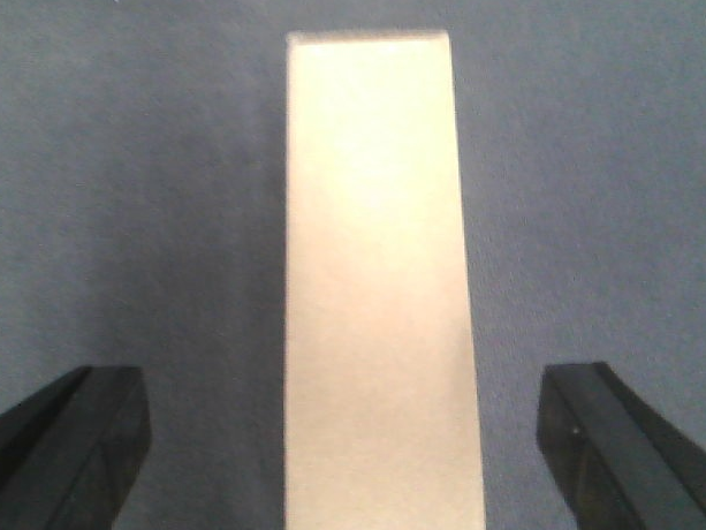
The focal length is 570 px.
- Can you tell how far point (264, 252) is from the camera in cm?
- Roughly 29.9 centimeters.
- how far apart point (160, 256) and point (109, 152)
Answer in cm.
- Roughly 6.8 centimeters.
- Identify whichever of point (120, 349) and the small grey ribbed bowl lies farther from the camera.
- Not in the image.
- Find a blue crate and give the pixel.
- Not in view.
- depth of the box
Answer in cm.
- Roughly 15.9 centimeters.
